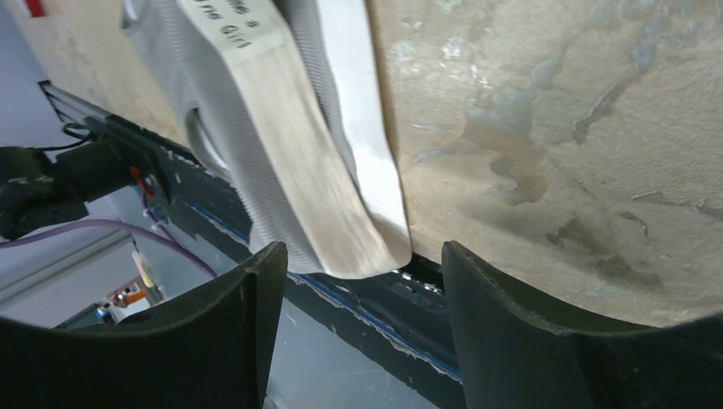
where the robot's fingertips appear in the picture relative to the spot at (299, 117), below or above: Below.
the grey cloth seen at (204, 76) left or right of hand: Left.
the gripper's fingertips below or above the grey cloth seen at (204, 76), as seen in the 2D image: Below.
